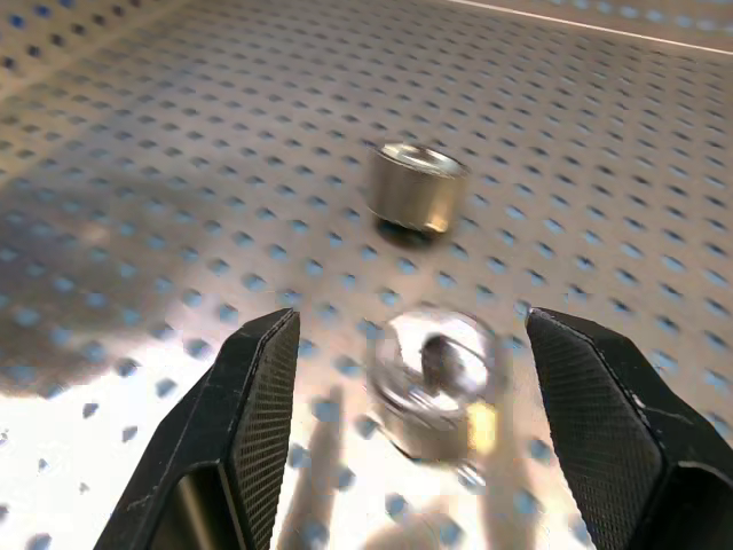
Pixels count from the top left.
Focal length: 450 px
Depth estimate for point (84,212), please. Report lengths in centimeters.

The camera is 18.7cm from point (84,212).

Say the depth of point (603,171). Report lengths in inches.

It's about 7.9in away.

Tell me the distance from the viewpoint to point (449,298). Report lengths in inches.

It's about 6.2in away.

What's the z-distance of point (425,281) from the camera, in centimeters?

Approximately 16.3cm.

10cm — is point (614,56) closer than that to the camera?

no

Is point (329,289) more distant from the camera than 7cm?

yes

